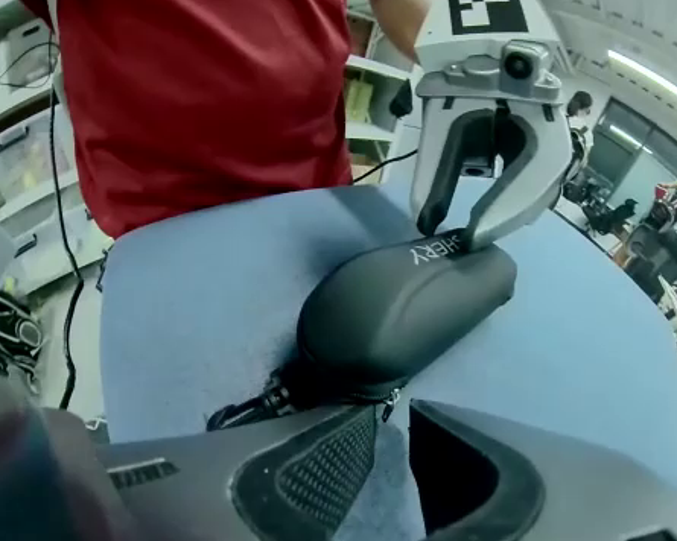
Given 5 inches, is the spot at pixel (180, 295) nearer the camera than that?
no
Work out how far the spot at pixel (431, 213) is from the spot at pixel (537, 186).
around 2.9 inches
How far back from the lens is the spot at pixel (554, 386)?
around 4.9 inches
